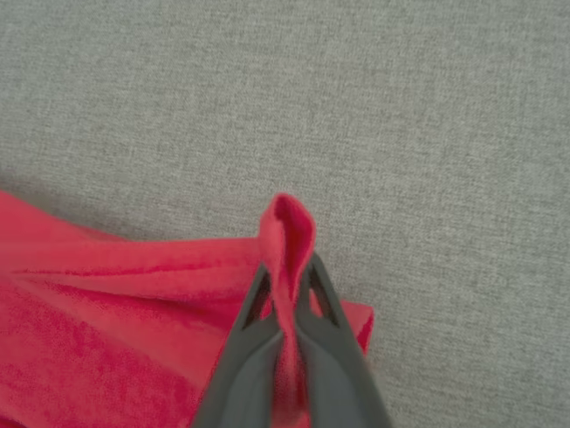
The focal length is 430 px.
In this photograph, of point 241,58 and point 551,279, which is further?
point 241,58

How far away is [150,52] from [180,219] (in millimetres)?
85

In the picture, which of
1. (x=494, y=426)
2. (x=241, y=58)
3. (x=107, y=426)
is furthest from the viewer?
(x=241, y=58)

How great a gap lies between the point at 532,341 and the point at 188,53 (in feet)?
0.613

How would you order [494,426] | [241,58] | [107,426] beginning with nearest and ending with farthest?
[494,426]
[107,426]
[241,58]

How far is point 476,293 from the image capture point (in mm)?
158

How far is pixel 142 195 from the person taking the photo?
0.630 feet

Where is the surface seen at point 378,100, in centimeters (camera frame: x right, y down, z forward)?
(3.9, -4.7, 18.1)

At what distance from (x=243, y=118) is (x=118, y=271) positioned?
8.4 centimetres

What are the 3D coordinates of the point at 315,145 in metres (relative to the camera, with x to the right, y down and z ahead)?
(0.013, -0.028, 0.181)

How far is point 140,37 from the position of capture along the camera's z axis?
212mm

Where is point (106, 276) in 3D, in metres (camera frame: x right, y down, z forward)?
(-0.073, 0.026, 0.174)

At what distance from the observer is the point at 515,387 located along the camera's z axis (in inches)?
5.93

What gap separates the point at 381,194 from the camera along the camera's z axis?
0.172 meters

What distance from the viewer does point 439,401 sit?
6.10 inches

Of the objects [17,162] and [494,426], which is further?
[17,162]

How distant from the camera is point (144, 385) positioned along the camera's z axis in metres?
0.172

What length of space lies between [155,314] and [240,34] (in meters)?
0.131

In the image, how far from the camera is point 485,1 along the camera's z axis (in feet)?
0.602

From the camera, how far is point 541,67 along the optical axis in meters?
0.173

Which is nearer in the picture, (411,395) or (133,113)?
(411,395)

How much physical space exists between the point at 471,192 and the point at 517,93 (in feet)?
0.146

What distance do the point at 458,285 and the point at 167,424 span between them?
12.6 centimetres
